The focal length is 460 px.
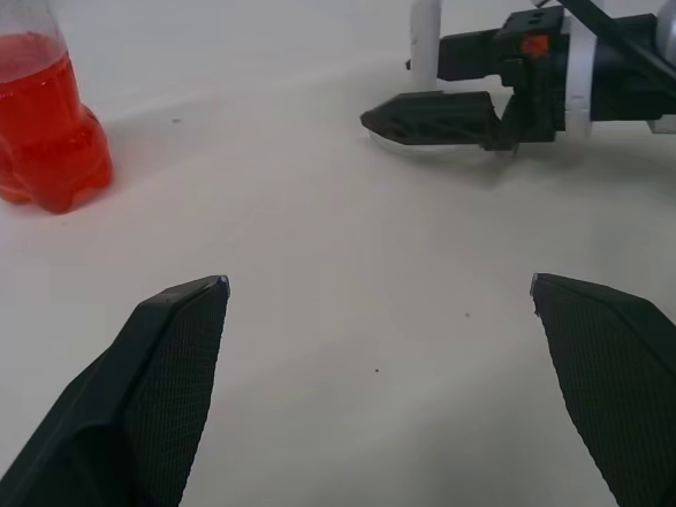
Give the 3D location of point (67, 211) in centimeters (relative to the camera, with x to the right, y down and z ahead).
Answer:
(-13.4, -2.1, 22.5)

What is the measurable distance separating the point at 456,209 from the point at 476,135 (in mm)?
38

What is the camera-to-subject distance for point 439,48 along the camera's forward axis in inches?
10.19

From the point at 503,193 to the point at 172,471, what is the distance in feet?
0.68

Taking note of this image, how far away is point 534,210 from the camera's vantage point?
0.22 meters

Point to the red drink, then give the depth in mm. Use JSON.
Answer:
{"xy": [33, 120], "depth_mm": 198}

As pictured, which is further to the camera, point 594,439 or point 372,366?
point 372,366

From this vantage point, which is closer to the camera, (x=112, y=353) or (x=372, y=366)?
(x=112, y=353)

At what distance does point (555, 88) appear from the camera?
0.691 feet

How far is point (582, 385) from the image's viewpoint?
0.08 metres

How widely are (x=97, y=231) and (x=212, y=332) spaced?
0.510 ft

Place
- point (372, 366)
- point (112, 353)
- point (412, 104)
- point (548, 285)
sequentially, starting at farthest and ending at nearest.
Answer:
point (412, 104) → point (372, 366) → point (548, 285) → point (112, 353)

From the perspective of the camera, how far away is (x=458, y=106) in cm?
22.0

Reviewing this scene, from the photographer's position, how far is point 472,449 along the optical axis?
134 mm

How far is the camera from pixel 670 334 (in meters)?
0.07

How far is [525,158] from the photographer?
25.4 centimetres

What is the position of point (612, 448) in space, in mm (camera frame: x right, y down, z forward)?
(45, 32, 74)

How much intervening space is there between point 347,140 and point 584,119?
0.406ft
